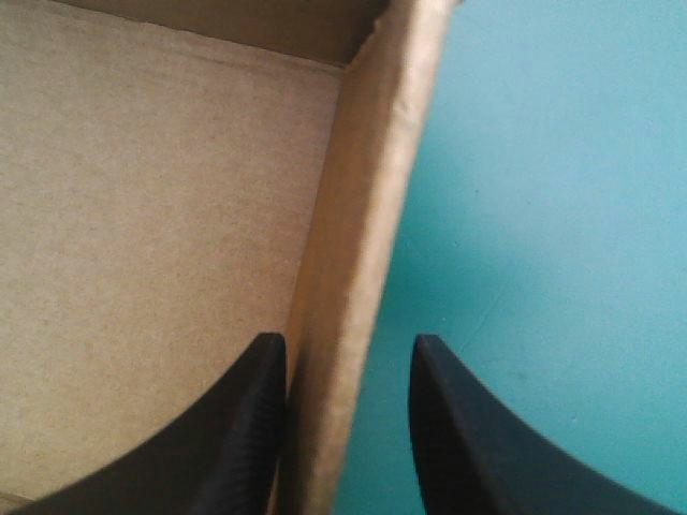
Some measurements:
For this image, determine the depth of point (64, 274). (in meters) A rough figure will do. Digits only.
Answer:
0.18
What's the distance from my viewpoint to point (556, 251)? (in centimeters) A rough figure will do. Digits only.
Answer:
17
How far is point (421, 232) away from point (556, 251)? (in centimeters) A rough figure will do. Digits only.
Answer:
4
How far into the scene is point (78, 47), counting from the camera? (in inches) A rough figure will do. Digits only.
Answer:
7
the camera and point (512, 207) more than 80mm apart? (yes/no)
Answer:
Yes.
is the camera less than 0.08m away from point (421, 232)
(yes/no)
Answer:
No.
